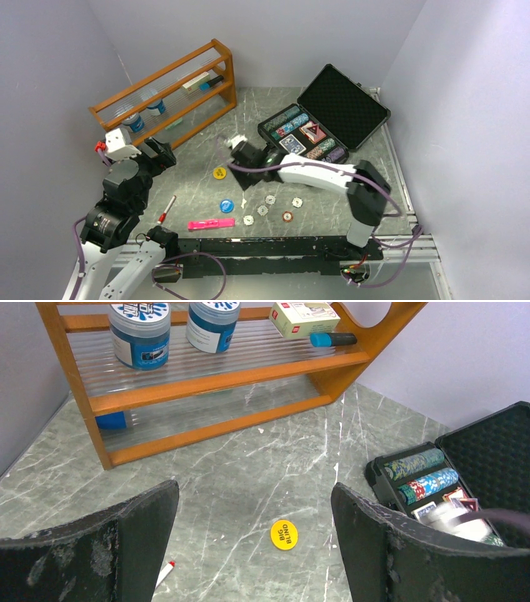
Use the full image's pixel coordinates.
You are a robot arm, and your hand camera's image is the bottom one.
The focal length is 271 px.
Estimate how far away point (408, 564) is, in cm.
6.9
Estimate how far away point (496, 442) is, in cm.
60.6
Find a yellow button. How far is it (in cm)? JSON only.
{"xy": [284, 534], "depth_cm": 46.2}
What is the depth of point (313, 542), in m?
0.477
